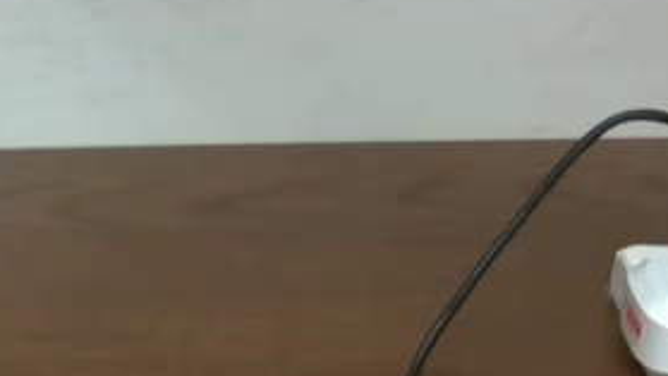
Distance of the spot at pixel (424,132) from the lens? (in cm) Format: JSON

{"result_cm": 62.2}

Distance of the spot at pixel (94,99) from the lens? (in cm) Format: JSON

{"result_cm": 62.3}

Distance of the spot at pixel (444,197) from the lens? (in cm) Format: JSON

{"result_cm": 53.0}

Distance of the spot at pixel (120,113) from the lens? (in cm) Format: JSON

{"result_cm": 62.7}

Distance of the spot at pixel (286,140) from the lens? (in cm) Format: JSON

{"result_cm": 63.0}

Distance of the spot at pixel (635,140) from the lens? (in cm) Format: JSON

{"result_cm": 59.9}

